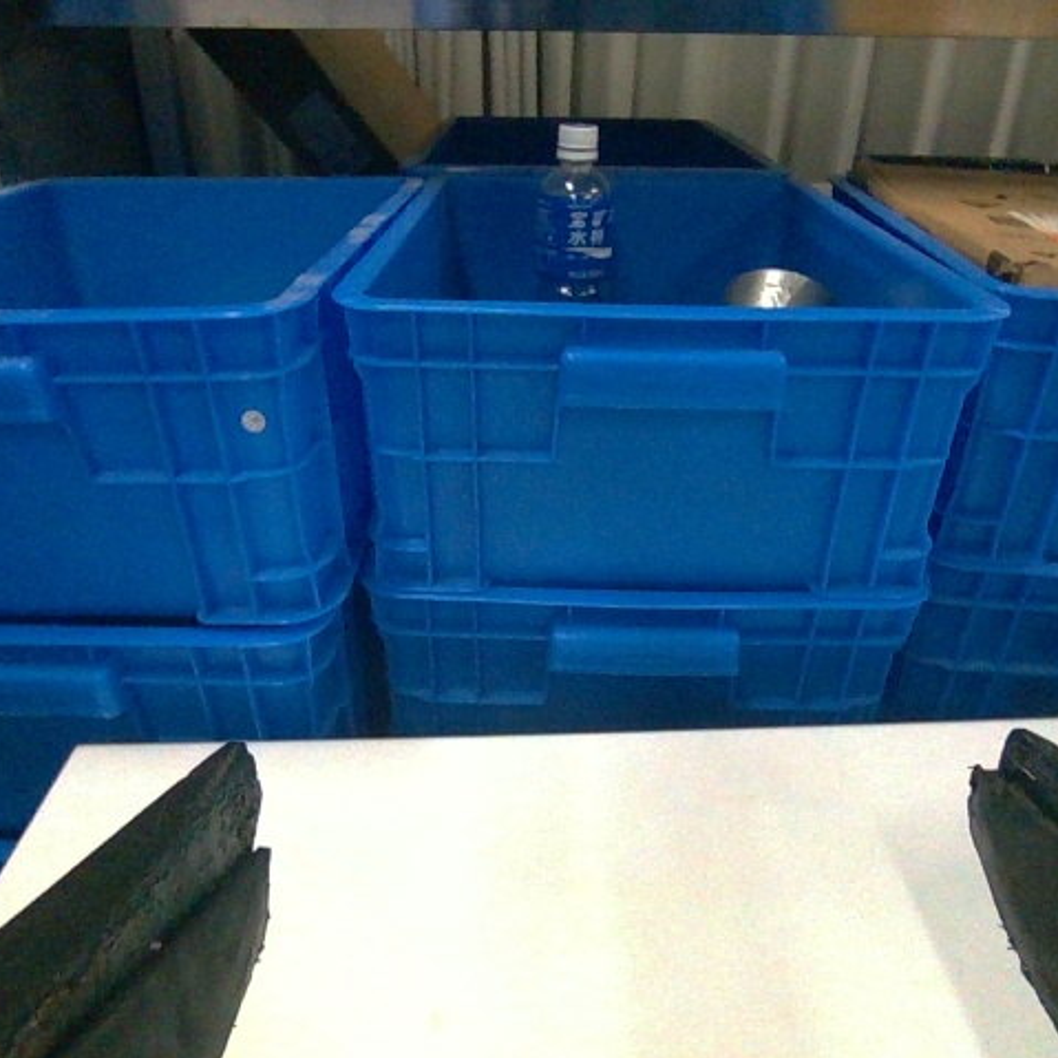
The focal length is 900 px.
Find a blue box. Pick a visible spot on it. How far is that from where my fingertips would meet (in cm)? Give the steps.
Where the fingertips would meet: at (626, 754), depth ≈ 10.0 cm
Blue box: at (665, 436), depth ≈ 43.4 cm
Forward = object depth - fingertip depth = 43.4 - 10.0 = 33.4 cm
Right of the fingertips ≈ 4.8 cm
Down from the fingertips ≈ -7.9 cm
Distance = sqrt(forward^2 + right^2 + down^2) = sqrt(33.4^2 + 4.8^2 + (-7.9)^2) = 34.7 cm
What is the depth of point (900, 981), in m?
0.344
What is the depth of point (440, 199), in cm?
70.0
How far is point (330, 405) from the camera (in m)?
0.437
